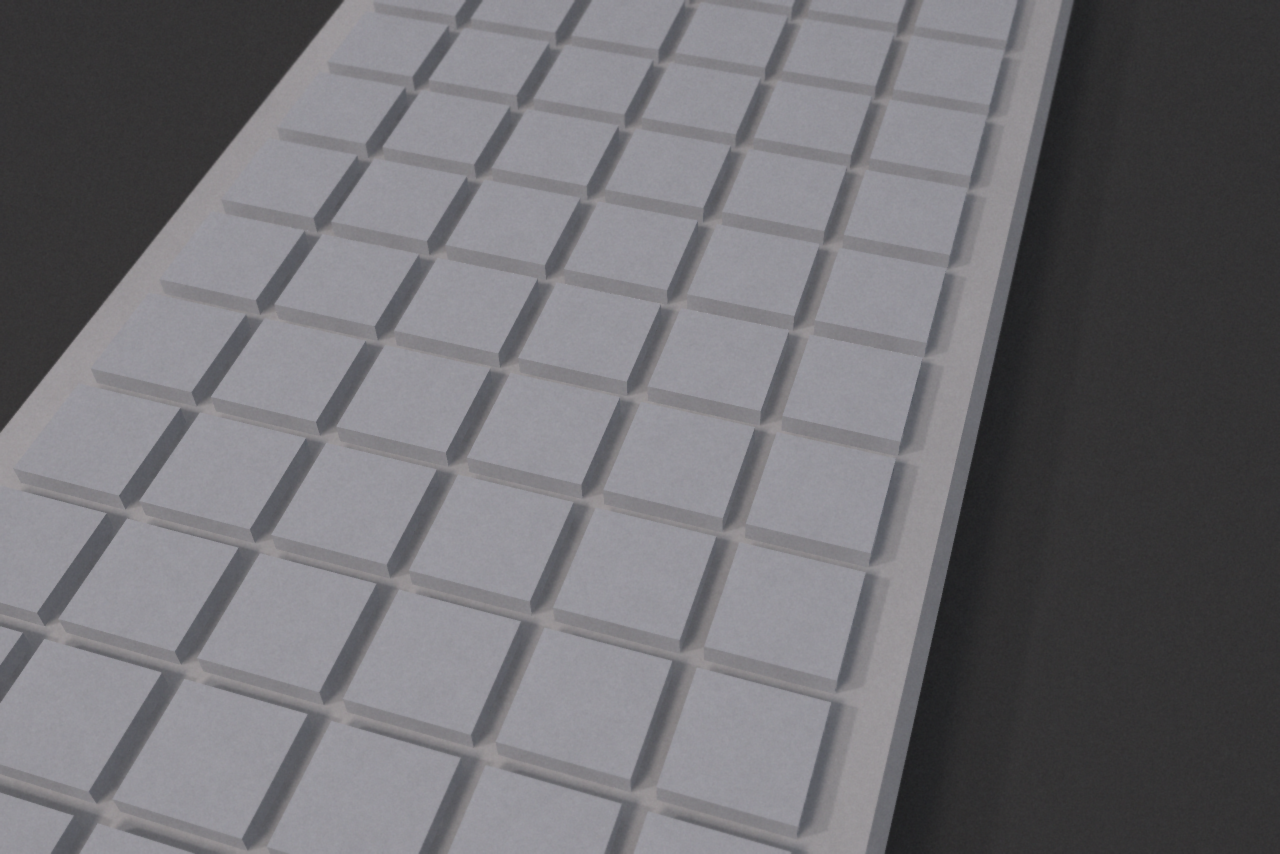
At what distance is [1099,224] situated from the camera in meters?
0.245

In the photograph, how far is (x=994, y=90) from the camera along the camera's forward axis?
0.246 meters

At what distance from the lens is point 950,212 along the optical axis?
0.730 ft

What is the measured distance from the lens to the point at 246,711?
0.168 metres

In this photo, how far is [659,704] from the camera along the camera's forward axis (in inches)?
6.66

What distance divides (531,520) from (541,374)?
0.028 m

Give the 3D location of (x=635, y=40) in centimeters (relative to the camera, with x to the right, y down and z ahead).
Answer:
(-0.1, -6.7, 25.4)

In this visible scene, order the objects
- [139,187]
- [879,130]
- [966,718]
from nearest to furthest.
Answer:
[966,718]
[879,130]
[139,187]

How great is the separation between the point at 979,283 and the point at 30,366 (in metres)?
0.147

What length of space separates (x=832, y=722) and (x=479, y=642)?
4.2cm

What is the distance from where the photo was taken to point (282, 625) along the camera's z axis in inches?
6.92

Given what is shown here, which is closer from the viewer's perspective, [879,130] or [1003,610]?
[1003,610]

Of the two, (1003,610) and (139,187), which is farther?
(139,187)

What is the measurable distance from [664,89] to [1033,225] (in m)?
0.066

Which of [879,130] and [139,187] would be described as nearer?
[879,130]

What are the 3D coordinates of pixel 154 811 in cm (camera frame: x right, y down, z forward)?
(-5.3, 4.2, 16.0)

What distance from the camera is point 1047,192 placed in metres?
0.251

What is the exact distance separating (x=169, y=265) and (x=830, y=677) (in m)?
0.121

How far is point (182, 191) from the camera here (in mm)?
257

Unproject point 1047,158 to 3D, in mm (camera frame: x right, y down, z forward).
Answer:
(72, -47, 257)

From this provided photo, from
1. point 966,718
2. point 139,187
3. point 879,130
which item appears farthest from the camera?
point 139,187

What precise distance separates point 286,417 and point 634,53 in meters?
0.097

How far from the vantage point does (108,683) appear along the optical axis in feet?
0.561
